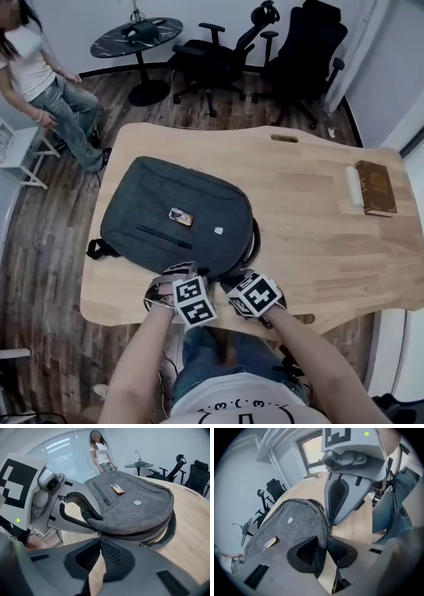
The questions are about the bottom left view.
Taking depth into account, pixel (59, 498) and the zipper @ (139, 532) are 186 mm apart.
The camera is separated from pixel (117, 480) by 292 mm.
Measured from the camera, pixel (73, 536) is 192 mm away.
